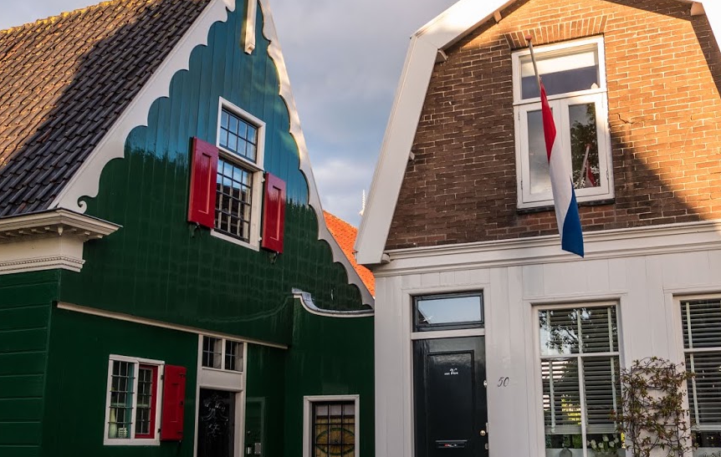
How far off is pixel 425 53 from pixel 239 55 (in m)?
4.47

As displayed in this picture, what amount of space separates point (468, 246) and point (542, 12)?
8.91 ft

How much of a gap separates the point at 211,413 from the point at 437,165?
5171 millimetres

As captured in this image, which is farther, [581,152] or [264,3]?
[264,3]

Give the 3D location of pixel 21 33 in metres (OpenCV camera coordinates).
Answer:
(-5.83, -3.35, 14.74)

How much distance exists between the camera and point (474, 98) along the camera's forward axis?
30.6 feet

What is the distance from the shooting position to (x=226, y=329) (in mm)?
12209

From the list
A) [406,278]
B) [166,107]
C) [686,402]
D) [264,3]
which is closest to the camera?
[686,402]

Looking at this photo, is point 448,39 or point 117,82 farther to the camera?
point 117,82

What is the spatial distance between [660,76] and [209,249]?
6.54 m

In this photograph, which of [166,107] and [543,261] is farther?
[166,107]

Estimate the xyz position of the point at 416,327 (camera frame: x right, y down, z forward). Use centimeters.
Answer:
(60, 108, 913)

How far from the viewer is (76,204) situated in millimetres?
9715

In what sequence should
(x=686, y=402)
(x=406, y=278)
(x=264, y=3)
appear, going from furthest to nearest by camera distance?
(x=264, y=3)
(x=406, y=278)
(x=686, y=402)

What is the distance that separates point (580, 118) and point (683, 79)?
1.09m

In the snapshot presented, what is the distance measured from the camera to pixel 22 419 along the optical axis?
366 inches

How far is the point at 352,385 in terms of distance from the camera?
12818 mm

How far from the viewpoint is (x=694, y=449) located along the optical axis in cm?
777

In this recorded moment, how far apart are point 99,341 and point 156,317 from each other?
972 mm

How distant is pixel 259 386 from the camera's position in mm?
12924

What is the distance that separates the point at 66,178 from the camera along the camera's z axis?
9.82 meters

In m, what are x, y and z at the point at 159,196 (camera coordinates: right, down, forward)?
(-2.63, -0.41, 11.15)

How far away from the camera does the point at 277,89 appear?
1408cm
